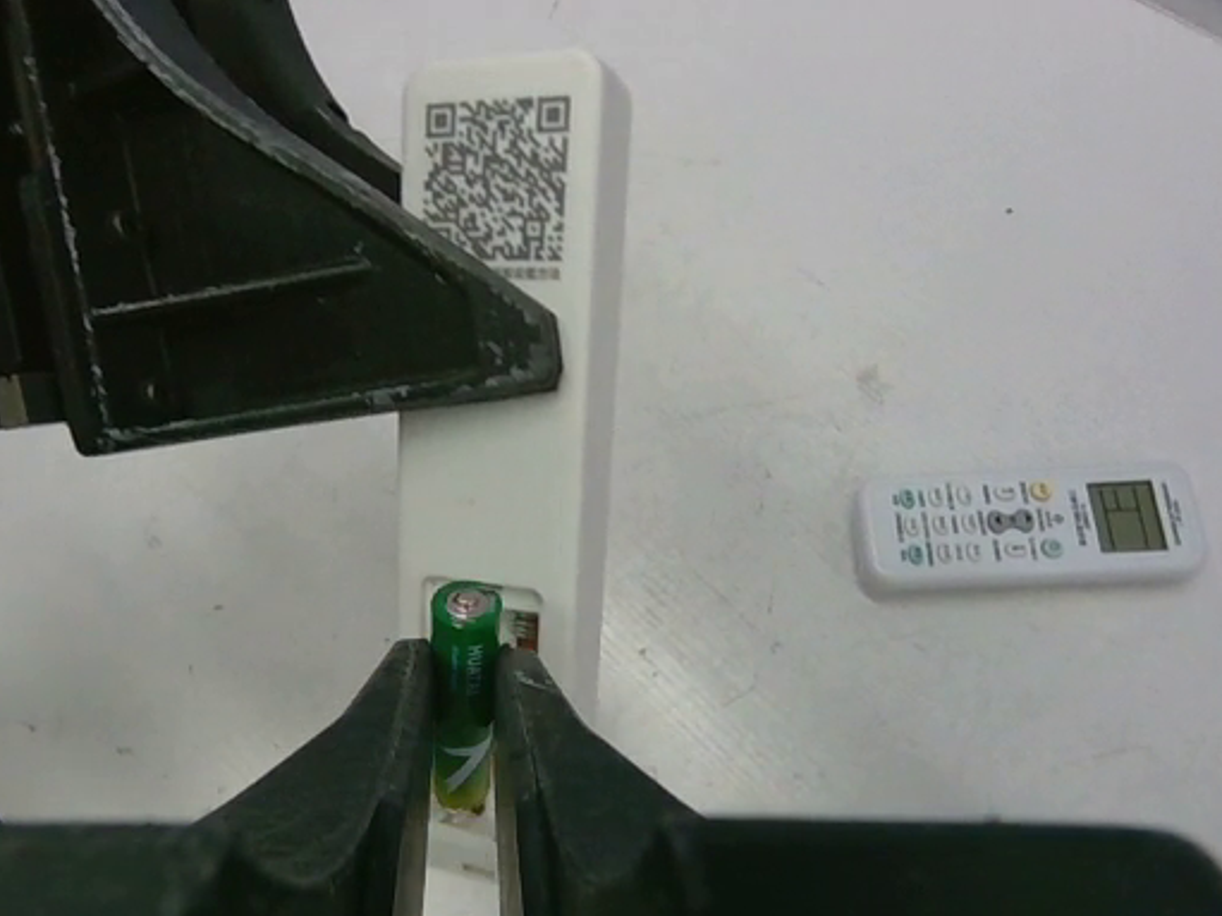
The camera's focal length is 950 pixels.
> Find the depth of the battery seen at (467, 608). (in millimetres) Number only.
143
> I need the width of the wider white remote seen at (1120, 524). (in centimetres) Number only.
4.8
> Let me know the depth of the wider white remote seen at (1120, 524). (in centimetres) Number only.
37.7
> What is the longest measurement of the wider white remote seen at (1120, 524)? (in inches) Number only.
5.2
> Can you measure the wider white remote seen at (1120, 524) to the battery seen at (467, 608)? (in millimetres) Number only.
351
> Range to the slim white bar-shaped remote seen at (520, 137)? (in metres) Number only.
0.148
